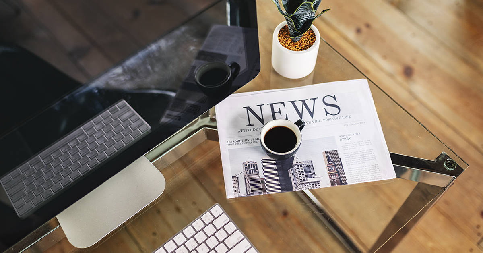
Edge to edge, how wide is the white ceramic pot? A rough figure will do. 8 centimetres
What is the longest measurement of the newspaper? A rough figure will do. 28 centimetres
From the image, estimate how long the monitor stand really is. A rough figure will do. 18 centimetres
